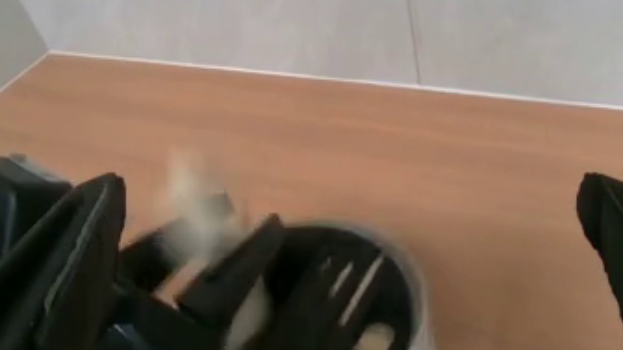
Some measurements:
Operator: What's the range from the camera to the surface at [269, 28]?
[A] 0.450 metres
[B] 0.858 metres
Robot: B
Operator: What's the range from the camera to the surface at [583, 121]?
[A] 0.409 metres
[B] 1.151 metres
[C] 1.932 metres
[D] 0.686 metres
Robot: D
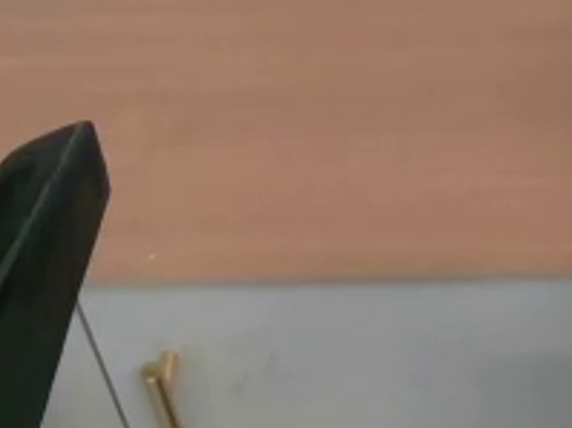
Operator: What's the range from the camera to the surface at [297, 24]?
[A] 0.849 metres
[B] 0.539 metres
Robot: B
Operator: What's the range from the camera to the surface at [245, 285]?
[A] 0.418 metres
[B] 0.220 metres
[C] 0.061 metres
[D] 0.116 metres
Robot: A
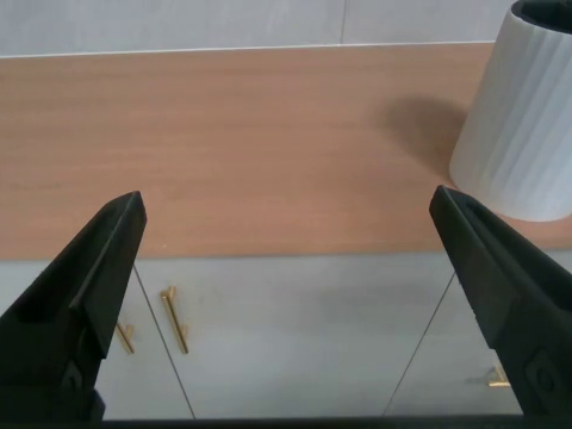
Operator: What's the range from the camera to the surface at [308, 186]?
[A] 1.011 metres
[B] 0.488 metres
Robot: B
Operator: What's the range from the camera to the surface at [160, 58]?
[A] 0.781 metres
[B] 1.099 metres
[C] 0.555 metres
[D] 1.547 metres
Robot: A
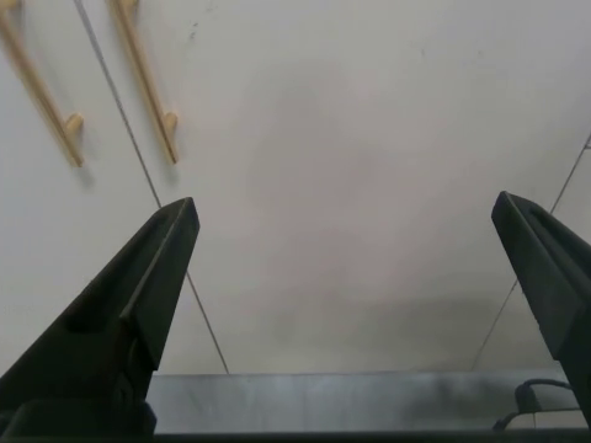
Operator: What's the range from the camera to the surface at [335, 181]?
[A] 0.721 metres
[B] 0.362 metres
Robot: B
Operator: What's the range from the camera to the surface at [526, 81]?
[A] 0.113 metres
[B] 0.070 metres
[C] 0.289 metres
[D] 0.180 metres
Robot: C
